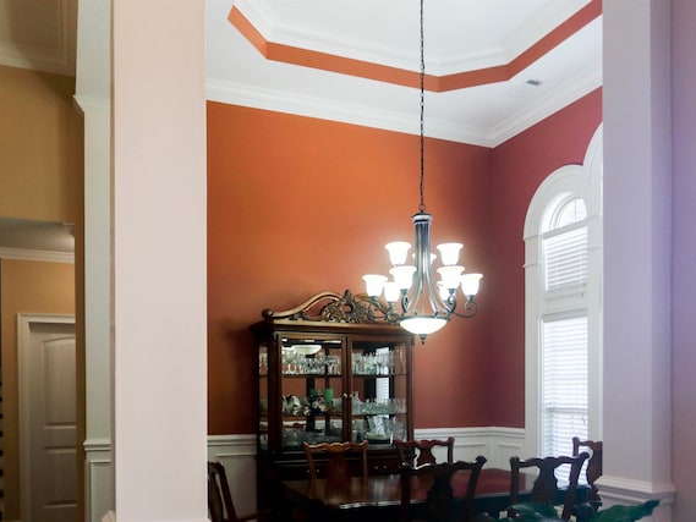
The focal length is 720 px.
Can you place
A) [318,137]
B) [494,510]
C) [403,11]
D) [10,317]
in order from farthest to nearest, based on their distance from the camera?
[10,317] → [318,137] → [403,11] → [494,510]

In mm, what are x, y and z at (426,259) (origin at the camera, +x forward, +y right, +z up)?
(4414, 481, 7)

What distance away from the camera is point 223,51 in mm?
5016

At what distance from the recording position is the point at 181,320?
1.83m

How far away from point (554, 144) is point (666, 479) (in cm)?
360

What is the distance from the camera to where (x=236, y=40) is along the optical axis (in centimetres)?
484

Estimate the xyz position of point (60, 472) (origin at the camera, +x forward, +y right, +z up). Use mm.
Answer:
(7182, -2872, -2115)

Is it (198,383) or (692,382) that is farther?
(692,382)

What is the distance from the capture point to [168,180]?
1.86m

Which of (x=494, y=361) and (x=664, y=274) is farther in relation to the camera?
(x=494, y=361)

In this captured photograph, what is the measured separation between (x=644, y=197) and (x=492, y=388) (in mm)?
3901

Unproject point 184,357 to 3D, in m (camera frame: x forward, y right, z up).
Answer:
(1.82, -0.42, -0.24)

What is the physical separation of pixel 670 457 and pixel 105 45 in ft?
11.1

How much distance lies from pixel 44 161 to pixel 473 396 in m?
3.92

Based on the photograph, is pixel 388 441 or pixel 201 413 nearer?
pixel 201 413

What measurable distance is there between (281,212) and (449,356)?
191cm

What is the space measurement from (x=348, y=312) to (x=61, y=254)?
3445mm

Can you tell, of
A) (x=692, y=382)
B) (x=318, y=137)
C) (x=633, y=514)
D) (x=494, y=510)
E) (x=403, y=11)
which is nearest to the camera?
(x=633, y=514)

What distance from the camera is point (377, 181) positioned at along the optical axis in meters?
6.12

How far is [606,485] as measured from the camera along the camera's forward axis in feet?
8.81

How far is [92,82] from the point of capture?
14.8 feet

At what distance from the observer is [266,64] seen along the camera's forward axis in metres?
5.26

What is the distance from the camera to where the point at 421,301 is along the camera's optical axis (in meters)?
6.10
